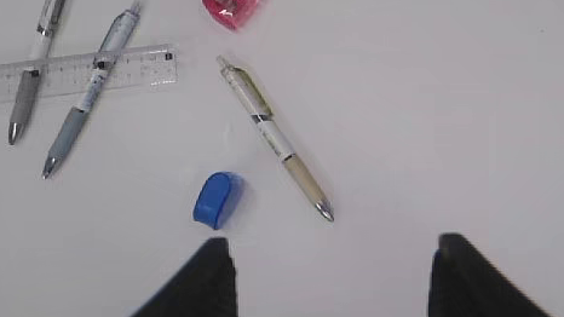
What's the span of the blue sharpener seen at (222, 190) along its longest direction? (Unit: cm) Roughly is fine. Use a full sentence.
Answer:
Measured along its longest side, the blue sharpener seen at (222, 190) is about 4 cm.
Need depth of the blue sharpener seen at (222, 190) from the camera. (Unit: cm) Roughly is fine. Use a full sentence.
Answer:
The z-distance from the camera to the blue sharpener seen at (222, 190) is 40 cm.
